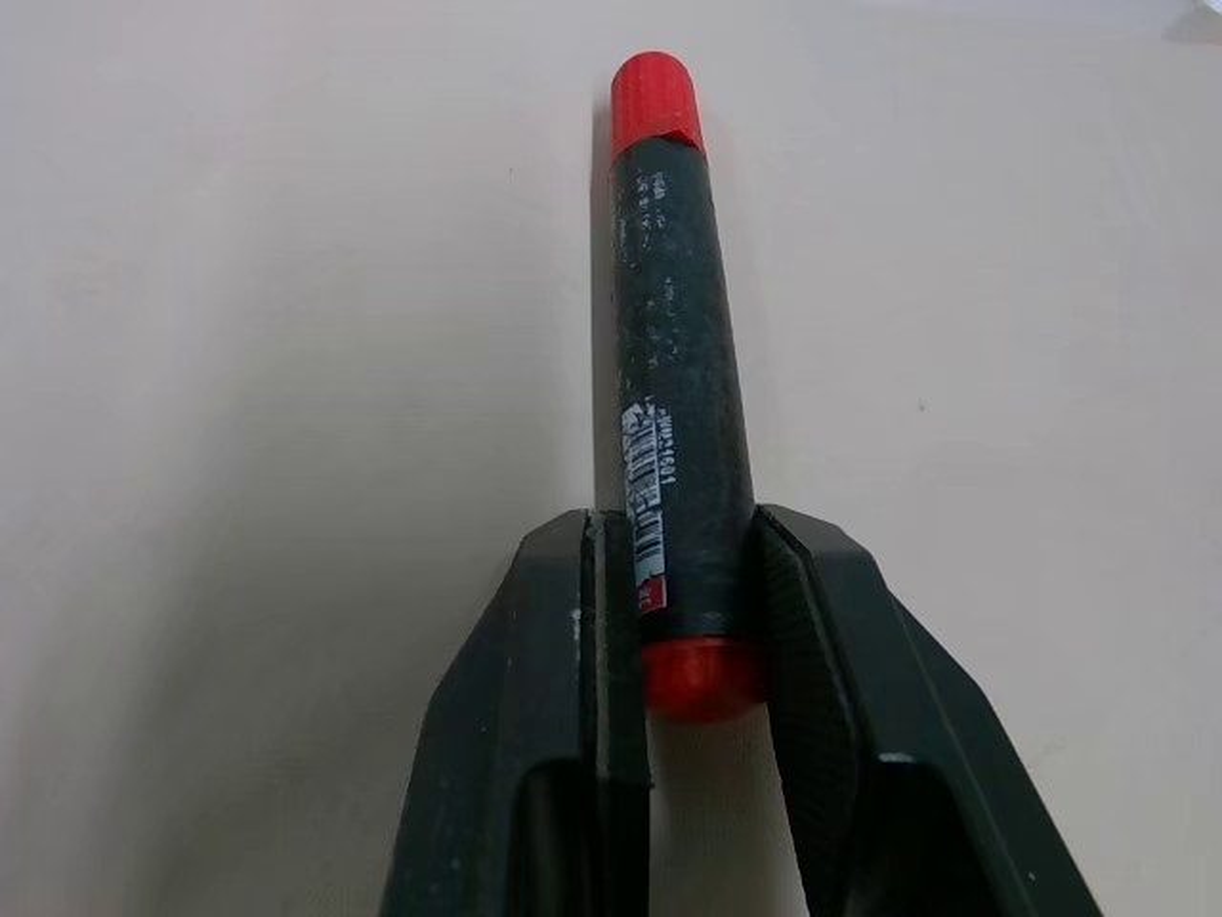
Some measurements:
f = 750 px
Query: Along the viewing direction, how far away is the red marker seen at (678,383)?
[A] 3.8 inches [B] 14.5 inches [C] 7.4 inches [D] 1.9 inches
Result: A
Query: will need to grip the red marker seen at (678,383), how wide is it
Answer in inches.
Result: 0.6 inches
